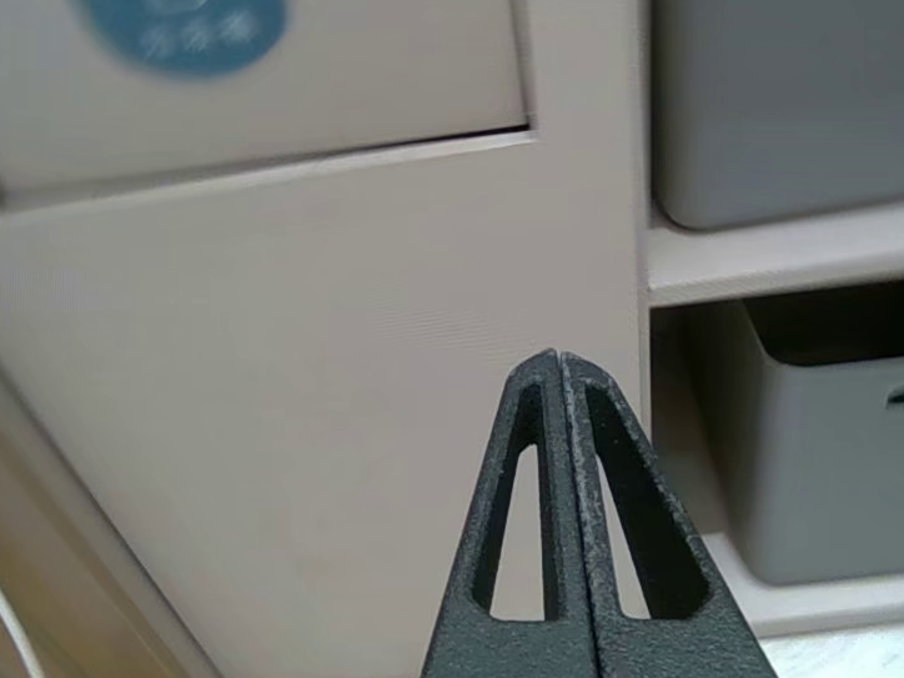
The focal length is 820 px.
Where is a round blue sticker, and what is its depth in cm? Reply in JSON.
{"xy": [185, 10], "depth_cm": 38.6}
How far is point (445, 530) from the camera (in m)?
0.64
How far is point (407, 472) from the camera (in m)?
0.59
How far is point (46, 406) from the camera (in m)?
0.53
